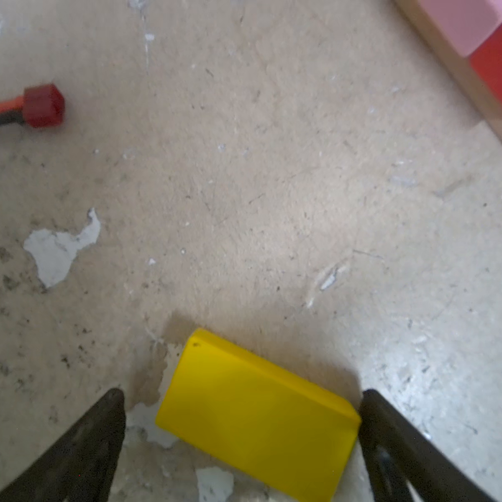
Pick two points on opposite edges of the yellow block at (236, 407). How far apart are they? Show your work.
Real size: about 5.7 cm
Endpoints: (173, 376), (346, 462)
Size in the image = sqrt((346 - 173)^2 + (462 - 376)^2) = 193 px
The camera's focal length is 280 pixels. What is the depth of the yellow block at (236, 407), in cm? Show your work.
Depth = focal length * real size / size in the image = 280 * 5.7 / 193 = 8.3 cm
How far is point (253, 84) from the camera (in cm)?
10.8
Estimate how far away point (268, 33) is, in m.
0.11
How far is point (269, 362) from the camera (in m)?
0.10
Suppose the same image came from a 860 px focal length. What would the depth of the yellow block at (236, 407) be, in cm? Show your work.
Depth = focal length * real size / size in the image = 860 * 5.7 / 193 = 25.4 cm
